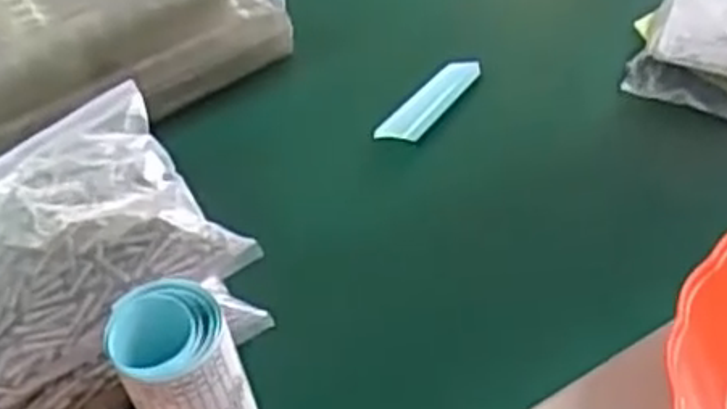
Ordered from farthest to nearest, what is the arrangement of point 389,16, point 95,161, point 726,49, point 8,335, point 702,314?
point 389,16 > point 726,49 > point 95,161 > point 8,335 > point 702,314

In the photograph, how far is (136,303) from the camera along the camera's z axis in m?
0.560

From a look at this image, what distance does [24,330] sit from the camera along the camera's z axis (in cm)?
58.5

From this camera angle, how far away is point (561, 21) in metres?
0.824

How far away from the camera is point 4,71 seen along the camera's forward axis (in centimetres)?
72.3

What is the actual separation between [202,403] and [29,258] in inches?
5.43

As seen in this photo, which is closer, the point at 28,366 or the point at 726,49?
the point at 28,366

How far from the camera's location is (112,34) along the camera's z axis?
757mm

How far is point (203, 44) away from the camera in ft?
2.582

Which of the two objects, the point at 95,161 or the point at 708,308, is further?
the point at 95,161

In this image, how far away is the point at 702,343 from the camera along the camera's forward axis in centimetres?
45.3

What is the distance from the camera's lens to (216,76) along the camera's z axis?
2.626 feet

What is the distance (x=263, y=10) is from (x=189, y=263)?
0.899ft

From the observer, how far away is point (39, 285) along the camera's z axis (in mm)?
596

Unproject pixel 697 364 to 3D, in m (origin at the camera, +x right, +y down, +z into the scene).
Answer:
(0.144, 0.069, 0.445)

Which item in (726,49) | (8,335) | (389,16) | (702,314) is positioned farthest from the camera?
(389,16)

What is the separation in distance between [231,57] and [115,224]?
22.9 cm

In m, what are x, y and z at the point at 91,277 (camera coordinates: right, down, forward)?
(-0.152, 0.041, 0.597)

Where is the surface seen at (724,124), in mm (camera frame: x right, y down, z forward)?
(262, -58, 750)

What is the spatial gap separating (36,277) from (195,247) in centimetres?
8.9

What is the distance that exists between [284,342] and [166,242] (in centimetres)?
9.4

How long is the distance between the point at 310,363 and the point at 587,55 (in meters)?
0.337
